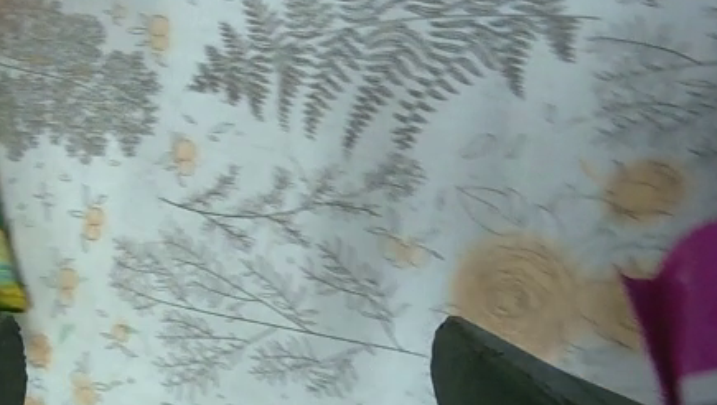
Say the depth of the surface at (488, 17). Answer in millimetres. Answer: 272 mm
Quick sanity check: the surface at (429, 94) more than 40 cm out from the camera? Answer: no
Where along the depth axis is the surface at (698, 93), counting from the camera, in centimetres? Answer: 24.8 cm
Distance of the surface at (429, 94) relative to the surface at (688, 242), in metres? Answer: 0.111 m
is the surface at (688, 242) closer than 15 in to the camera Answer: yes
